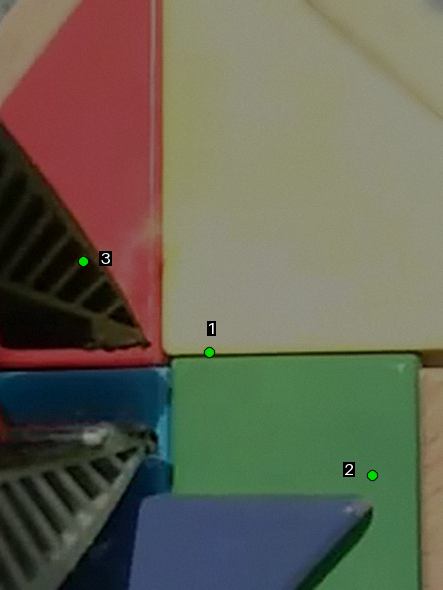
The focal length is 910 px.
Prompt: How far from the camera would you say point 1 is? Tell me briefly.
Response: Around 5.1 inches.

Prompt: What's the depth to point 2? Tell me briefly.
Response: Somewhere near 4.6 inches.

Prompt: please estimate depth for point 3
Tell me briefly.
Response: About 4.6 inches from the camera.

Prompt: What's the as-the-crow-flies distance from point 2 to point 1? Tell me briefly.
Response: Straight line: 1.2 inches.

